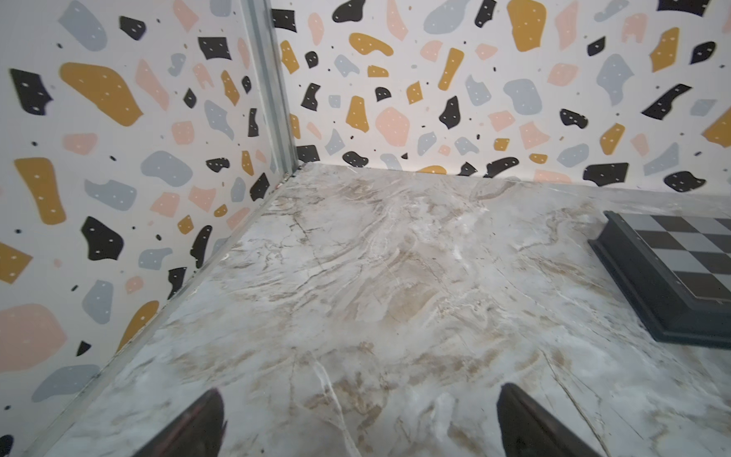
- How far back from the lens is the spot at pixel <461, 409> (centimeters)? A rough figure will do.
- 19 cm
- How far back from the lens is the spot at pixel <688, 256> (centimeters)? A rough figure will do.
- 24 cm
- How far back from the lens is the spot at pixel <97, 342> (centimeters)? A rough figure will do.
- 26 cm
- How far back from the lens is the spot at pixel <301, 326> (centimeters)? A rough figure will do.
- 24 cm
